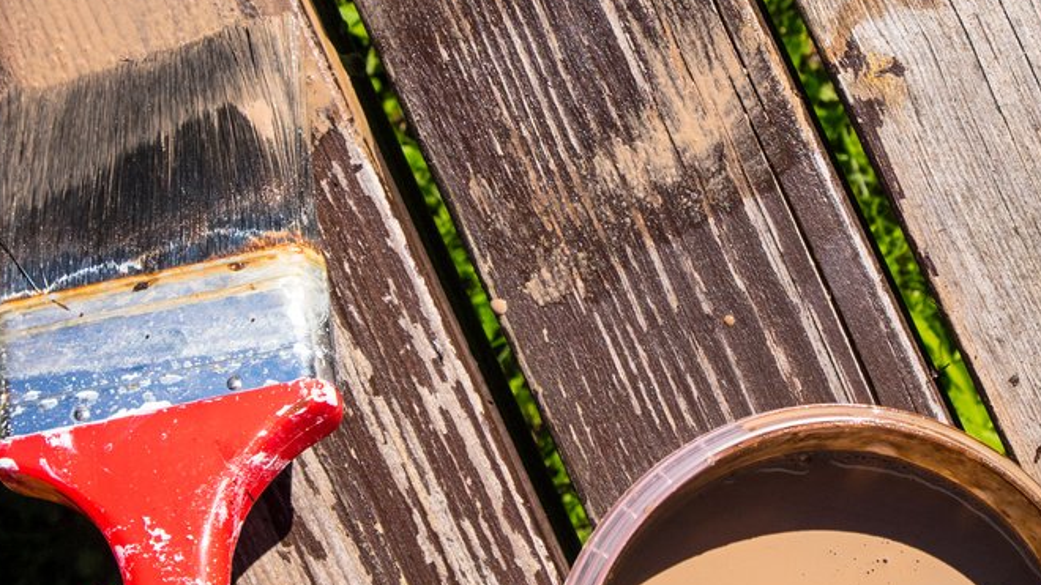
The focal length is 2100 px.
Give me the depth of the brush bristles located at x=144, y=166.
43.1 centimeters
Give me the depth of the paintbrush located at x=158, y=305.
42.8 centimeters
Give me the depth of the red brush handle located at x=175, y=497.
42.3 centimeters
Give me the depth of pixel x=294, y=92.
42.9 centimeters
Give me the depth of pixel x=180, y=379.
42.4 centimeters
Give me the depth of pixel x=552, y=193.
43.4 centimeters
